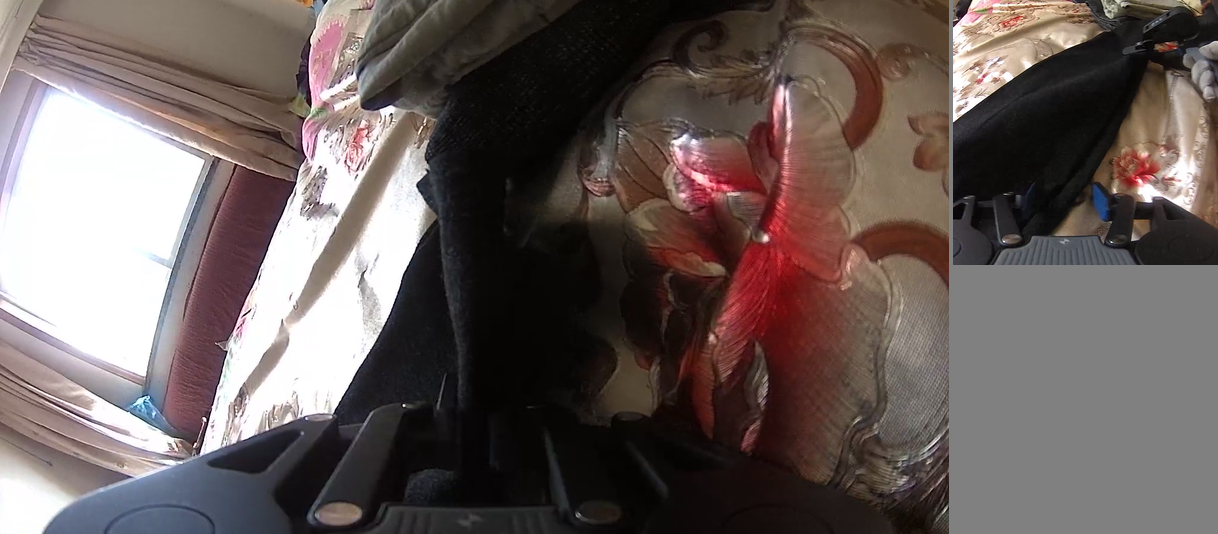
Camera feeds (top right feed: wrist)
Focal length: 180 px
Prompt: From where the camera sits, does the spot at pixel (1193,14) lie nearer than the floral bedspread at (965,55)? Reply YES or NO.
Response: YES

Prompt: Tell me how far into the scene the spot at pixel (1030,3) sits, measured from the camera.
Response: 0.581 meters

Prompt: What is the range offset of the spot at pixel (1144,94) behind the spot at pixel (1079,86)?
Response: 0.036 meters

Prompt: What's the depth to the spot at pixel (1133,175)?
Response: 0.172 meters

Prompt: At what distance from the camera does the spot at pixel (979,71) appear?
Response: 0.320 meters

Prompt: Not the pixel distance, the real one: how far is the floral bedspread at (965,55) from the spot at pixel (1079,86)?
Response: 0.424 meters

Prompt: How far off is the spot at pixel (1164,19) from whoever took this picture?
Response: 0.193 meters

